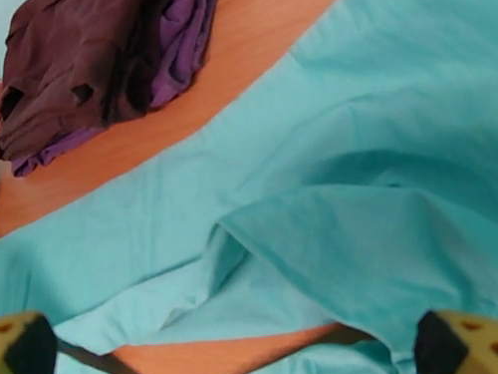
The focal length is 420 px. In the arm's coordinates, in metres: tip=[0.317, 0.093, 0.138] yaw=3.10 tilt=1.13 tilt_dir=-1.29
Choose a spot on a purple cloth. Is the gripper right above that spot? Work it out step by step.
Purple cloth: at (186, 20)
Going straight down, the gripper lands at: (377, 345)
Error right in the image ≈ -0.121 m
Error up in the image ≈ 0.265 m
Image right, in the arm's axes = (cos(yaw), sin(yaw)) = (cos(3.10), sin(3.10)) = (-0.999, 0.042)
Image up, in the arm's axes = (-sin(yaw), cos(yaw)) = (-0.042, -0.999)
Move = error right * image right + error up * image up = -0.121 * (-0.999, 0.042) + 0.265 * (-0.042, -0.999) = (0.110, -0.270) m
Goal = tip + move = (0.317, 0.093) + (0.110, -0.270) = (0.427, -0.177) m
Distance to move = sqrt(0.110^2 + (-0.270)^2) = 0.292 m
Lined up (within 0.02 m)? 0.292 >= 0.02, so no
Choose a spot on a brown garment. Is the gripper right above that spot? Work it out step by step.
Brown garment: at (82, 62)
Going straight down, the gripper lands at: (377, 345)
Error right in the image ≈ -0.159 m
Error up in the image ≈ 0.191 m
Image right, in the arm's axes = (cos(yaw), sin(yaw)) = (cos(3.10), sin(3.10)) = (-0.999, 0.042)
Image up, in the arm's axes = (-sin(yaw), cos(yaw)) = (-0.042, -0.999)
Move = error right * image right + error up * image up = -0.159 * (-0.999, 0.042) + 0.191 * (-0.042, -0.999) = (0.151, -0.197) m
Goal = tip + move = (0.317, 0.093) + (0.151, -0.197) = (0.468, -0.104) m
Distance to move = sqrt(0.151^2 + (-0.197)^2) = 0.248 m
Lined up (within 0.02 m)? 0.248 >= 0.02, so no
